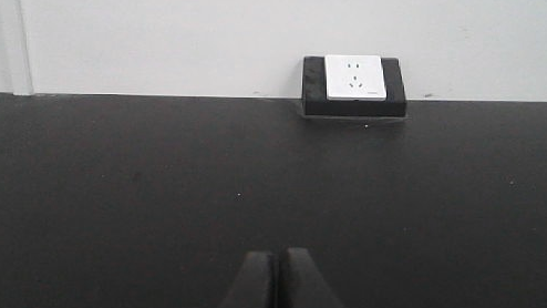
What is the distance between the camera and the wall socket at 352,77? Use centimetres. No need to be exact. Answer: 81 centimetres
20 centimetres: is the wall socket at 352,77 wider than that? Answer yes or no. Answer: no
